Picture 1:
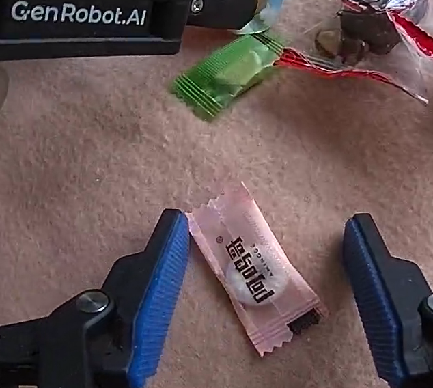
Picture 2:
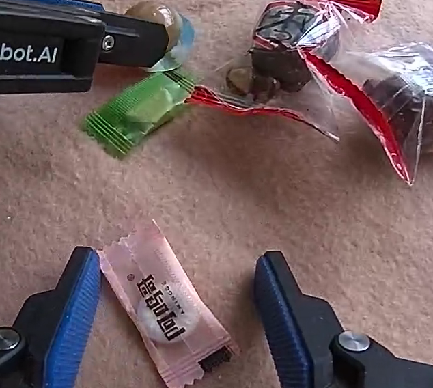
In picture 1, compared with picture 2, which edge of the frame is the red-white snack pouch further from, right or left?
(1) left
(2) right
1
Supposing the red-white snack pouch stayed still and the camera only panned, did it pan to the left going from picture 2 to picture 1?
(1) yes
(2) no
1
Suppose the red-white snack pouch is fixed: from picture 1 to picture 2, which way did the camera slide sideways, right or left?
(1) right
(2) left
1
